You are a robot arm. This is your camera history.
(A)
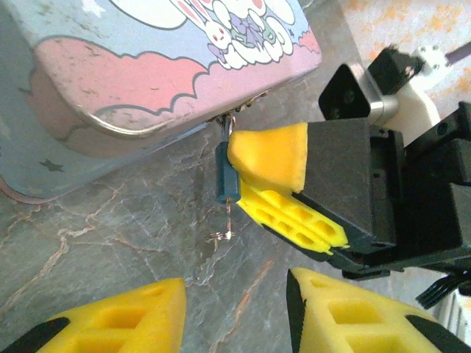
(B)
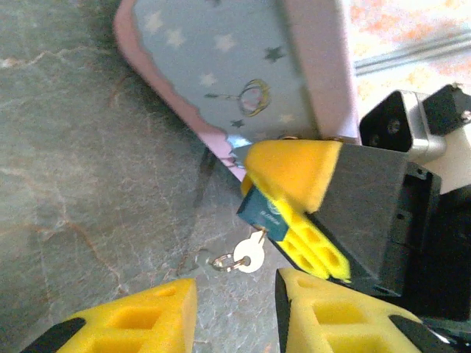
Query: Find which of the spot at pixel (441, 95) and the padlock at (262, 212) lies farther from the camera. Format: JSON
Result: {"result": "spot at pixel (441, 95)"}
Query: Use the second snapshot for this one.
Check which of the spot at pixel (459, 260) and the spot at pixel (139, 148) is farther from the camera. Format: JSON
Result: {"result": "spot at pixel (139, 148)"}
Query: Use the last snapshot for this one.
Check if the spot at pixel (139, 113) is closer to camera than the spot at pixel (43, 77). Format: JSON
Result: {"result": false}
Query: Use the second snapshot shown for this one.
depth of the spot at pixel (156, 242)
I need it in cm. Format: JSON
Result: {"result_cm": 13.6}
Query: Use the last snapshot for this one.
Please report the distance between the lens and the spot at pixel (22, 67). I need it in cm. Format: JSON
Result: {"result_cm": 9.3}
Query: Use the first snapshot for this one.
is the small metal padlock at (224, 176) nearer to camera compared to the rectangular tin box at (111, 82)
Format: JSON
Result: {"result": false}
